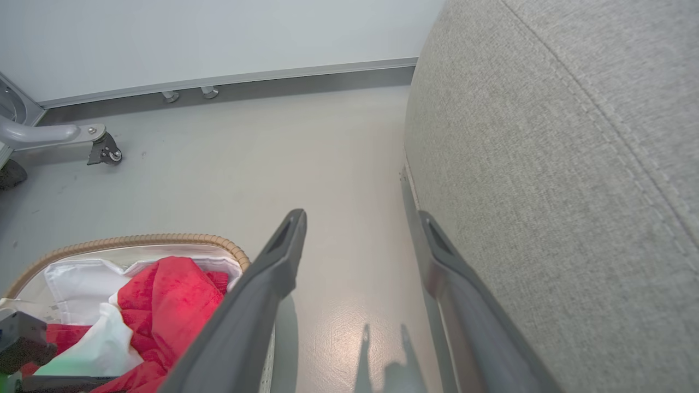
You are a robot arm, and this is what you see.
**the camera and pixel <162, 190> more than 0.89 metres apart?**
no

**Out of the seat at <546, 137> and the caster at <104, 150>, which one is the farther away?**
caster

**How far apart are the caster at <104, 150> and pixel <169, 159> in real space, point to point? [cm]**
11.8

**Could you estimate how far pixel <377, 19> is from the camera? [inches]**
19.4

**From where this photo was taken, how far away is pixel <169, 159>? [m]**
0.561

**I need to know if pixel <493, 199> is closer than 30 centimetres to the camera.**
yes

